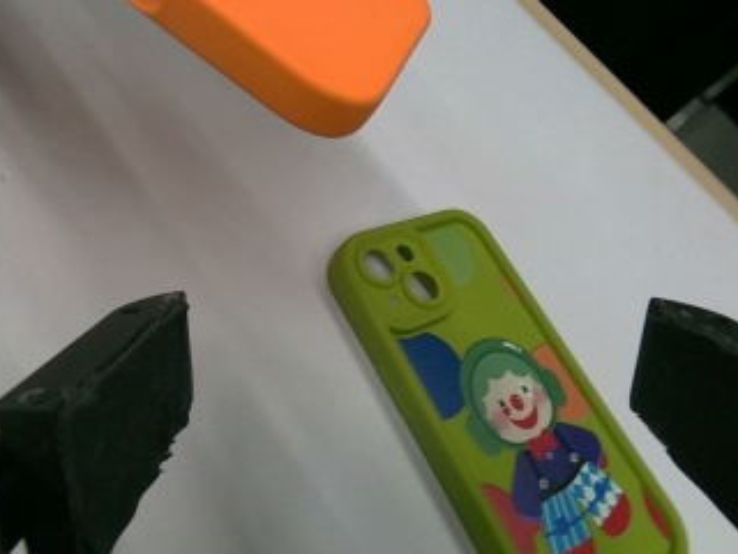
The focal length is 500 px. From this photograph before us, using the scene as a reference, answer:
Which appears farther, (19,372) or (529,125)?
(529,125)

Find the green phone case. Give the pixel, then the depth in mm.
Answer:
(508, 391), 176 mm

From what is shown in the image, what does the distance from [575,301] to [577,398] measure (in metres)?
0.058

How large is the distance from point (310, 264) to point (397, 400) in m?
0.057

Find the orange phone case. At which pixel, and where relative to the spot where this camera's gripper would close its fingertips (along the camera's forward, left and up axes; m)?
(300, 45), offset (-0.016, 0.021, 0.052)

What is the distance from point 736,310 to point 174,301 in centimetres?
31.7

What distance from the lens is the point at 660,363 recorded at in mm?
86

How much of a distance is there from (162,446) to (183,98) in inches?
6.31

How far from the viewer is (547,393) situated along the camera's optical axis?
183 millimetres

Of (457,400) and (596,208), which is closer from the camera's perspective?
(457,400)

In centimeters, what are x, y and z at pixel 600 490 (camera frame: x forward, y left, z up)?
(17.1, -7.9, -7.3)

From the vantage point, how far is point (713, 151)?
1350mm

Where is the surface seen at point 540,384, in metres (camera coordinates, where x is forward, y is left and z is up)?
(0.184, -0.063, -0.039)

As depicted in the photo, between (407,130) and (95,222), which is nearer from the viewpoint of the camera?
(95,222)

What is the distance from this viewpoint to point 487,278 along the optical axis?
200 mm

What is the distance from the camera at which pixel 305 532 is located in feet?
0.443

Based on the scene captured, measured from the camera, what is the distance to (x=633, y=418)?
208mm

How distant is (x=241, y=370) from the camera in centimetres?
15.0

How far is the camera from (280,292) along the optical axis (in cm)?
16.9
